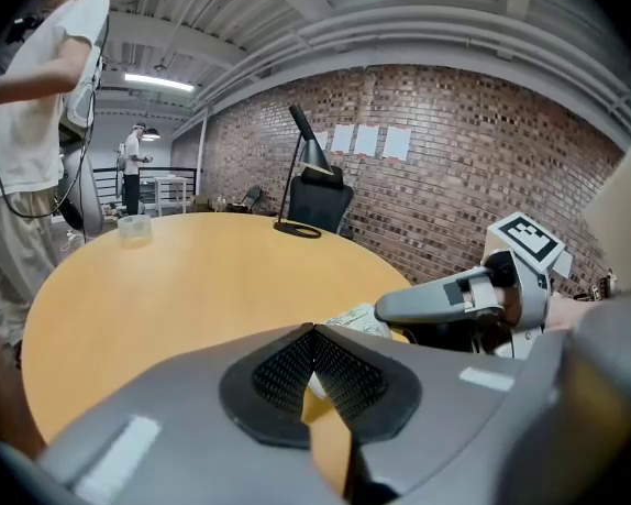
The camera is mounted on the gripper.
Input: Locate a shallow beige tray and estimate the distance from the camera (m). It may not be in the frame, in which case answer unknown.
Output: unknown
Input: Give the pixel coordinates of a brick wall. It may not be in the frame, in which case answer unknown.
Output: [456, 174]
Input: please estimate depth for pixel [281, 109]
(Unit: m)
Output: 1.87 m
